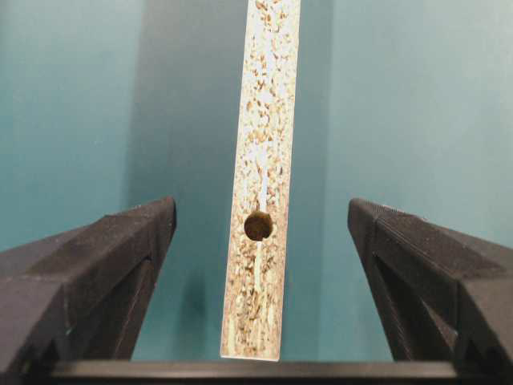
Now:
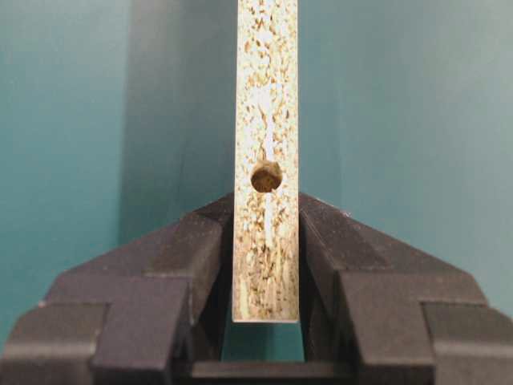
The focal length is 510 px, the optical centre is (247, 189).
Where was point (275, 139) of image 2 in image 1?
[268, 193]
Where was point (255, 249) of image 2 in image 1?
[244, 292]
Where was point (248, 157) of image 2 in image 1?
[243, 207]
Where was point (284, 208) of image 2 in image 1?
[272, 257]
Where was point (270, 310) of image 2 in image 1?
[254, 348]
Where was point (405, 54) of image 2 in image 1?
[389, 109]
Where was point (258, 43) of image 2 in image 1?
[259, 103]
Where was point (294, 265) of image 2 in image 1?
[278, 308]
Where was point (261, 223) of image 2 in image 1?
[251, 268]
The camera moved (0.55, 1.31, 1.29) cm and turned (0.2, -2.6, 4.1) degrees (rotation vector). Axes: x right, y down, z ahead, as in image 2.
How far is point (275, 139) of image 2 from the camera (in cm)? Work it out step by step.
Same point in image 1: (268, 193)
Lens distortion: small
With the camera's turn undone = (268, 193) rotated by (-0.2, 2.6, -4.1) degrees = (292, 192)
Disparity in y = 192 - 139 = 53 px
Pixels from centre = 192 - 189 = 3 px
Depth = (focal length * move down - pixels from centre * move ahead) / disparity = (510 * 1.31 - 3 * 1.29) / 53 = (668.1 - 3.87) / 53 = 664.23 / 53 = 12.5 cm
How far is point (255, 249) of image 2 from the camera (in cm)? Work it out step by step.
Same point in image 1: (244, 292)
Lens distortion: small
With the camera's turn undone = (244, 292) rotated by (-0.2, 2.6, -4.1) degrees = (275, 293)
Disparity in y = 293 - 249 = 44 px
Pixels from centre = 293 - 189 = 104 px
Depth = (focal length * move down - pixels from centre * move ahead) / disparity = (510 * 1.31 - 104 * 1.29) / 44 = (668.1 - 134.16) / 44 = 533.94 / 44 = 12.1 cm
